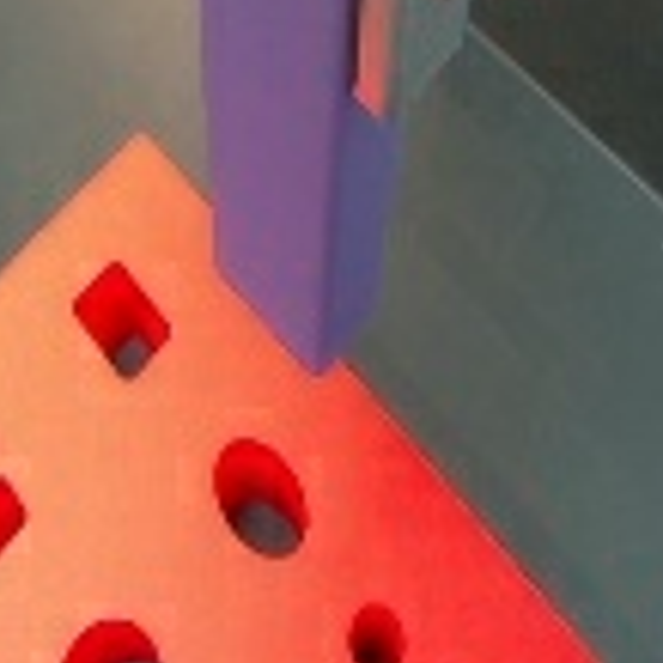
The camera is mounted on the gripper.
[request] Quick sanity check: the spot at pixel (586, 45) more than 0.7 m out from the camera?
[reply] No
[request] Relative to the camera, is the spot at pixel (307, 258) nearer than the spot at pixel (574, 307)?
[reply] Yes
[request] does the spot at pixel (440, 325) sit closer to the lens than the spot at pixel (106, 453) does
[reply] No
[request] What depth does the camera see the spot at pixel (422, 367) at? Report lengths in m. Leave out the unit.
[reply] 0.408
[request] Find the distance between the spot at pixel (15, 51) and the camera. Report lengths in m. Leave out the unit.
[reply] 0.460
